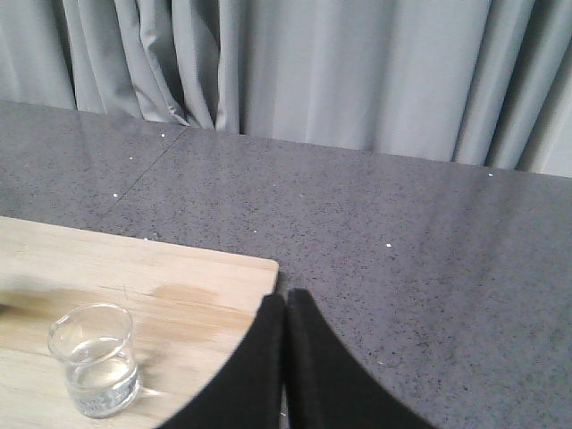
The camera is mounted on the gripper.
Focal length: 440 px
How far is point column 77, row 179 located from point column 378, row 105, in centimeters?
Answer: 44.6 centimeters
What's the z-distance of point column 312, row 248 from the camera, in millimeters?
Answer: 489 millimeters
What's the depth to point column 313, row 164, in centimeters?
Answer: 65.9 centimeters
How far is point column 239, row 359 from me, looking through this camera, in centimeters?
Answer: 8.1 centimeters
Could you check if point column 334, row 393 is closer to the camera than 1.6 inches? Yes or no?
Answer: No
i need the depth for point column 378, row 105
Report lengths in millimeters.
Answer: 682 millimeters
